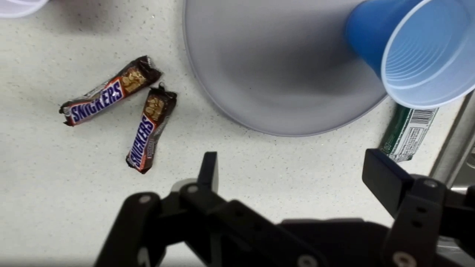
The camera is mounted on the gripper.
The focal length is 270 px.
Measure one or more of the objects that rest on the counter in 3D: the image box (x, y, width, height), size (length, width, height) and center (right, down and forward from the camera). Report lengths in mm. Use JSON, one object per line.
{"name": "snickers candy bar", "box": [59, 56, 103, 70], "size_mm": [128, 30, 32], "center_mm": [-153, -51, 324]}
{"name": "snickers candy bar", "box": [126, 83, 51, 91], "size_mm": [119, 34, 29], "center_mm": [-112, -7, 353]}

